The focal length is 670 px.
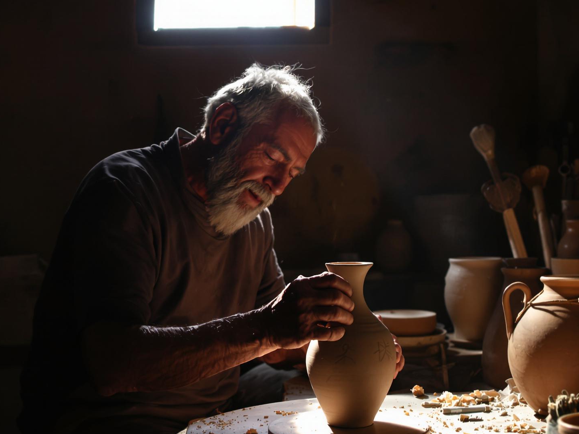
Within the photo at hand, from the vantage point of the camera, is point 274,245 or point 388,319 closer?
point 388,319

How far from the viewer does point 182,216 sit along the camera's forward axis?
7.97 feet

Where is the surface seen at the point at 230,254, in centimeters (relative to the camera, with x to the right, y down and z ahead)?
(-23, 14, 262)

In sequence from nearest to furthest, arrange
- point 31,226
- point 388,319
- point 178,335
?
point 178,335, point 388,319, point 31,226

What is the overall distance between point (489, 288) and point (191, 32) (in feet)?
7.33

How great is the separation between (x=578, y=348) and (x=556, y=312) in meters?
0.12

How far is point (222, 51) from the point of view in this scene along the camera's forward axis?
406 cm

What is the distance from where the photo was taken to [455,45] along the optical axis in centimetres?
428

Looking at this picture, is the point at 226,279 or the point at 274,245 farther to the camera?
the point at 274,245

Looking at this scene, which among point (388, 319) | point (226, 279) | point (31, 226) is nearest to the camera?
point (226, 279)

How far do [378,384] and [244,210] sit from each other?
2.74ft

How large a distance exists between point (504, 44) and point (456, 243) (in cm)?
134

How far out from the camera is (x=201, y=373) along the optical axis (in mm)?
1968

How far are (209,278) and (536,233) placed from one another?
2390 millimetres

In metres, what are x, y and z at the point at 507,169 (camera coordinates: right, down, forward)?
(1.35, -0.30, 4.32)

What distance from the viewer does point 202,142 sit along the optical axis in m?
2.57

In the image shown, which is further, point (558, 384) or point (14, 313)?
point (14, 313)

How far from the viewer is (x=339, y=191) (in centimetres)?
416

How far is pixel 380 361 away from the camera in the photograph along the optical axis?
1.92 meters

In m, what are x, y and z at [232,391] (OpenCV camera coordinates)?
(-0.23, 0.70, 2.69)

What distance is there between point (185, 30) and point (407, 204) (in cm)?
172

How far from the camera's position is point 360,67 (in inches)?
165

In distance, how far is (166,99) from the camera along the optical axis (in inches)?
159
